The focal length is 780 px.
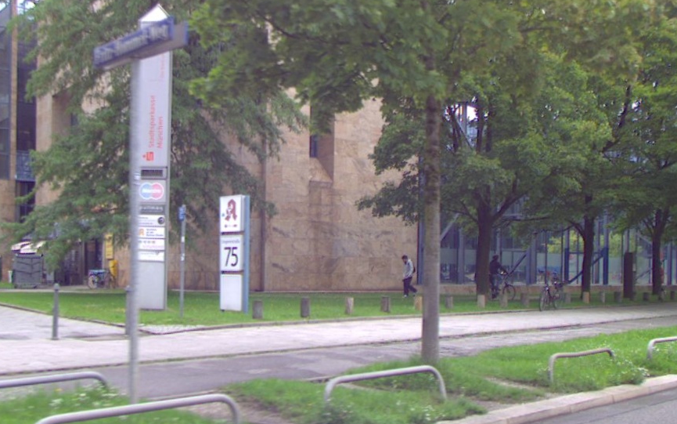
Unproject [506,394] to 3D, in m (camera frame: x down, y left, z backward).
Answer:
(1.97, -1.86, -8.87)

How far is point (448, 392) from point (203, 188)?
19.2 metres

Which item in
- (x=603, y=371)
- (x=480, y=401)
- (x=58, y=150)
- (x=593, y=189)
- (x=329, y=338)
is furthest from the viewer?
(x=593, y=189)

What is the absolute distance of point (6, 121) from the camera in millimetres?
47067

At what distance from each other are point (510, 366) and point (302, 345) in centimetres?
337

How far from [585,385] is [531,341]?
5.24m

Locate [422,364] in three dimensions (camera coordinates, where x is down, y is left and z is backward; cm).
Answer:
(181, -101, -962)

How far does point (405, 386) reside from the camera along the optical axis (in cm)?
935

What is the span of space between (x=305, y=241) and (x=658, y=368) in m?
24.5

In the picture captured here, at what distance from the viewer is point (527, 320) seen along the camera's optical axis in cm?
1969

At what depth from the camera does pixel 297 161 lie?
35266 millimetres

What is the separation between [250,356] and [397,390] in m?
3.49

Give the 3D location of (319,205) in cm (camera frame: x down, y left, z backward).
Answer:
(-25, 92, -3606)

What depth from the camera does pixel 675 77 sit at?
107 feet

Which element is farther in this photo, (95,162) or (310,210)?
(310,210)

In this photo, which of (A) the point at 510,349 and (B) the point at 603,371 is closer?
(B) the point at 603,371

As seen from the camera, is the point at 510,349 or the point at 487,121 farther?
the point at 487,121

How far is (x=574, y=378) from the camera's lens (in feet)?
32.5

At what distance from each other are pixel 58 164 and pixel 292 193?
43.2 ft

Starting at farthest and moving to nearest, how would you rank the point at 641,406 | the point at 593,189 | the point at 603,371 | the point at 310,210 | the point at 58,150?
1. the point at 310,210
2. the point at 593,189
3. the point at 58,150
4. the point at 603,371
5. the point at 641,406

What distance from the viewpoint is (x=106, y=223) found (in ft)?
78.7

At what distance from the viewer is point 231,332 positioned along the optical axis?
1409 cm

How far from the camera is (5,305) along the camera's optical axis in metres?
21.0
